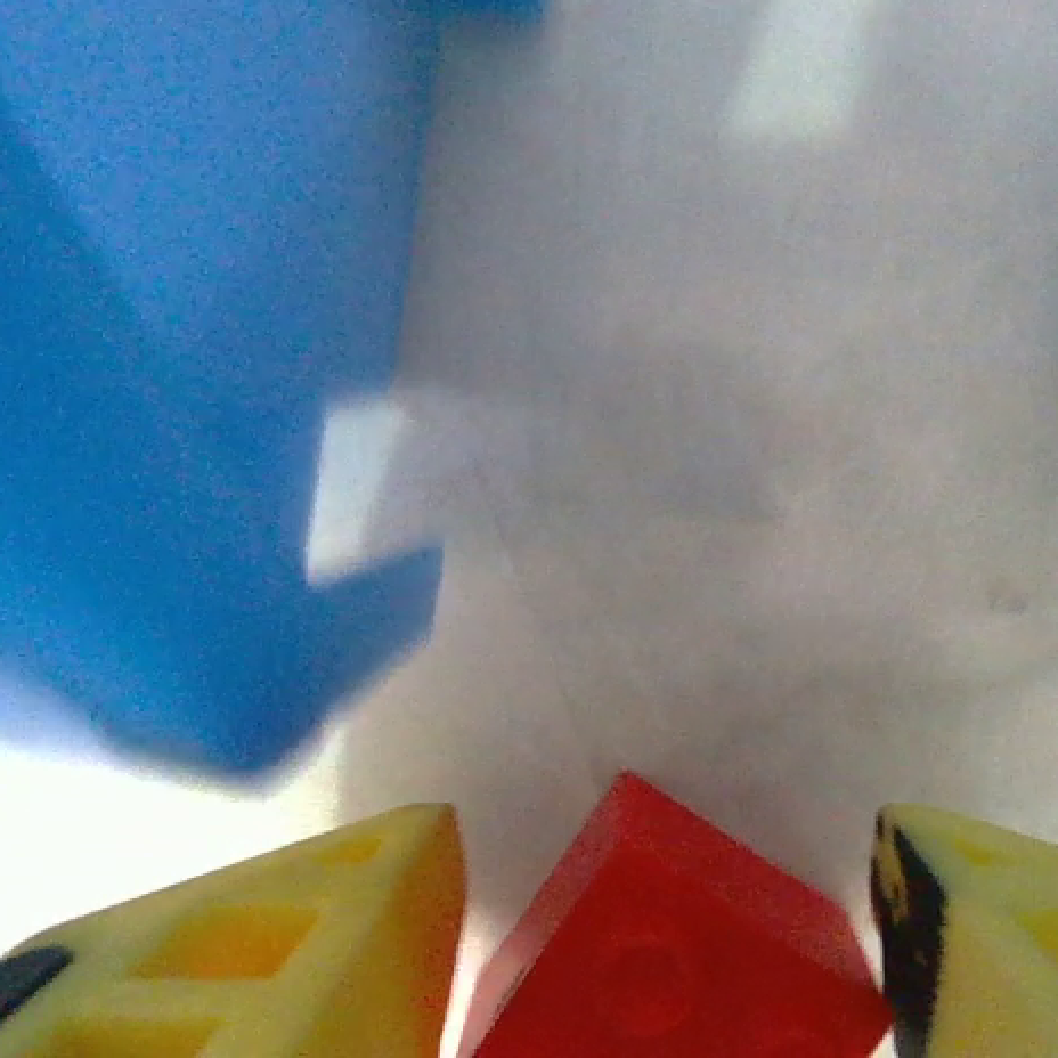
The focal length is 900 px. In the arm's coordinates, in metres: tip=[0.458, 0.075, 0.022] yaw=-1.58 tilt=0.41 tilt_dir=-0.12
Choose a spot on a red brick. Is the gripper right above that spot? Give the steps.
Red brick: at (676, 954)
Spot straight below the gripper: (667, 851)
Offset right in the picture ≈ -0.001 m
Offset up in the picture ≈ -0.002 m
Picture right, in the arm's axes = (cos(yaw), sin(yaw)) = (cos(-1.58), sin(-1.58)) = (-0.009, -1.000)
Picture up, in the arm's axes = (-sin(yaw), cos(yaw)) = (1.000, -0.009)
Move = offset right * picture right + offset up * picture up = -0.001 * (-0.009, -1.000) + (-0.002) * (1.000, -0.009) = (-0.002, 0.001) m
Goal = tip + move = (0.458, 0.075) + (-0.002, 0.001) = (0.456, 0.076) m
Distance to move = sqrt((-0.002)^2 + 0.001^2) = 0.002 m
Lined up (within 0.02 m)? 0.002 < 0.02, so yes
